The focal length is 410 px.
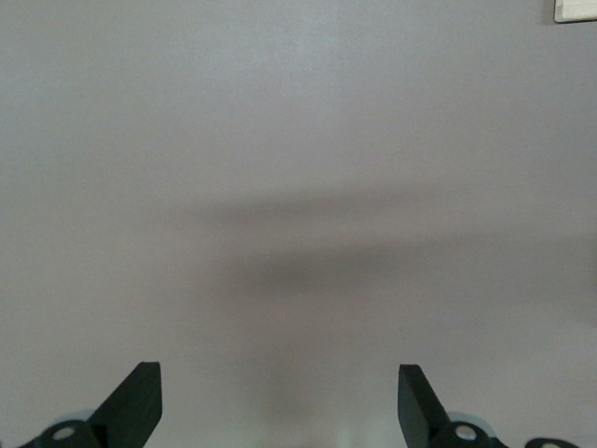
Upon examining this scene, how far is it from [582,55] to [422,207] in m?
0.256

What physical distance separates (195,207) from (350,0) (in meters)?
0.309

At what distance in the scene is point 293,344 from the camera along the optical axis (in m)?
0.577

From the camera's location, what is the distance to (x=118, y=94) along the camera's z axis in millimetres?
488

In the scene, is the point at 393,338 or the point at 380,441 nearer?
the point at 393,338

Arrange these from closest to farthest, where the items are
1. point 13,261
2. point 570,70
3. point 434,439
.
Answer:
point 434,439 → point 570,70 → point 13,261

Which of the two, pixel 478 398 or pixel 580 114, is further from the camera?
pixel 478 398

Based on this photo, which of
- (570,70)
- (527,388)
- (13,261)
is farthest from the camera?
(527,388)

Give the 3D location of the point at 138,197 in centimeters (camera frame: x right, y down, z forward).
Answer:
(-20.6, -3.4, 52.3)

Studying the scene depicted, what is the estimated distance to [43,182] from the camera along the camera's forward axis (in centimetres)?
51.9

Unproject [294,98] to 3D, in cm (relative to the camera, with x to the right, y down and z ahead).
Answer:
(-0.4, -15.1, 48.6)

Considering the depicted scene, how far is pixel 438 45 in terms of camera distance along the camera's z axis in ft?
1.529

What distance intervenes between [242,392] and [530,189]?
1.607 ft

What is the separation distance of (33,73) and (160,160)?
175mm

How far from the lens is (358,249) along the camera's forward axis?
1.761 feet

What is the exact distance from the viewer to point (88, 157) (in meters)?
0.509

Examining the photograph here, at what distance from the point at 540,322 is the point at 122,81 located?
63.8cm

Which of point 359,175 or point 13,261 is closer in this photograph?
point 359,175

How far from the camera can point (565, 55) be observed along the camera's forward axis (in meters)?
0.466

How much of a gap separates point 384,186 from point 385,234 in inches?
2.53

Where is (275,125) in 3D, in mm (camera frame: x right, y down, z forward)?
(-29, -120, 495)

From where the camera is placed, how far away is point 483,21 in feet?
1.503

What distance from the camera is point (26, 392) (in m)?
0.607
